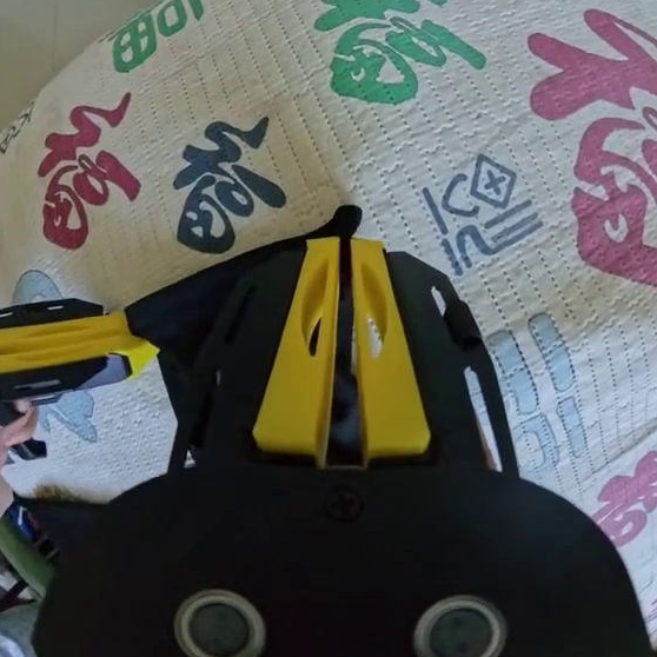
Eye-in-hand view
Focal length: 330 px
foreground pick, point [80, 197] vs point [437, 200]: Point [437, 200].
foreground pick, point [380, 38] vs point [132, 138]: Point [380, 38].
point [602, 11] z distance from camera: 0.166 m.
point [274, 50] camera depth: 0.233 m.
